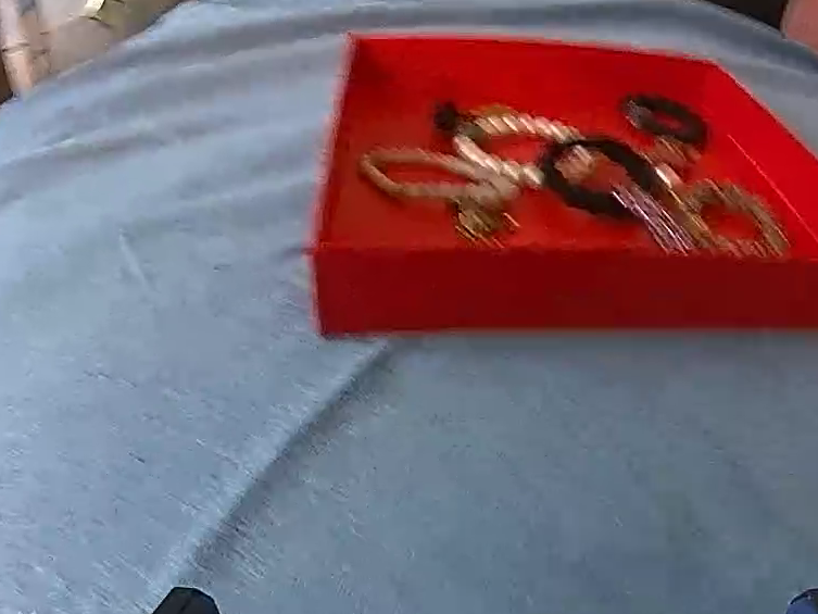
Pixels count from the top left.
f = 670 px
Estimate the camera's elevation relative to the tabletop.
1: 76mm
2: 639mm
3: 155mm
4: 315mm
3
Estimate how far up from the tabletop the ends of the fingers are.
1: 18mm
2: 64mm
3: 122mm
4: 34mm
4
